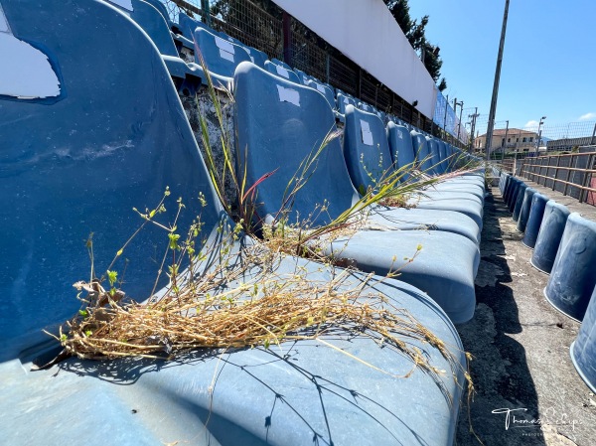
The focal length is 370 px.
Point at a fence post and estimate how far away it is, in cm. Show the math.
Location: (287, 38)
Endpoints: (284, 11), (290, 66)
Size in the image = √((290 − 284)² + (66 − 11)²) = 55 px
Real size ≈ 70.0 cm
Distance = focal length × real size ÷ size in the image = 370 × 70.0 ÷ 55 = 470.9 cm
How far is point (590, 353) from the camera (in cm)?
129.3
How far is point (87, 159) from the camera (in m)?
0.937
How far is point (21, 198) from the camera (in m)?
0.869
